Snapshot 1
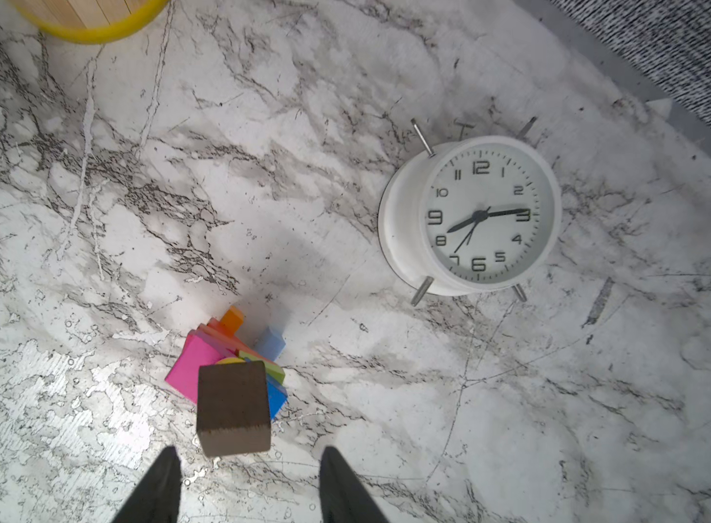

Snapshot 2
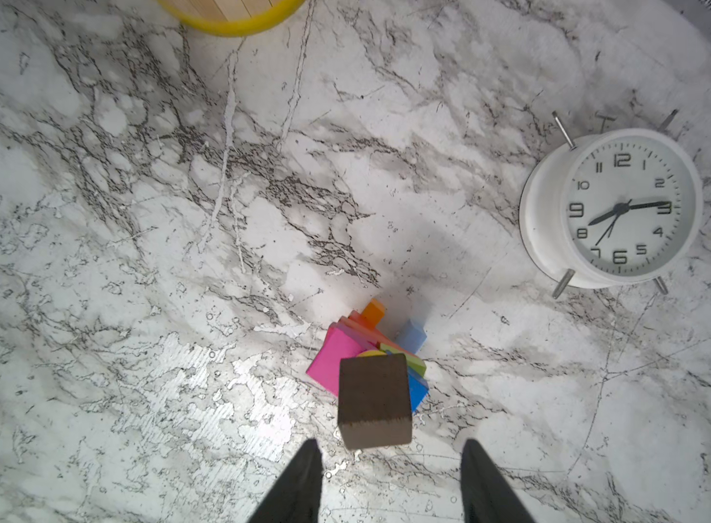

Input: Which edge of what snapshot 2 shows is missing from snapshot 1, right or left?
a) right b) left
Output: b
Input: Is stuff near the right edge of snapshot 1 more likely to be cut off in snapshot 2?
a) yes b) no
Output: a
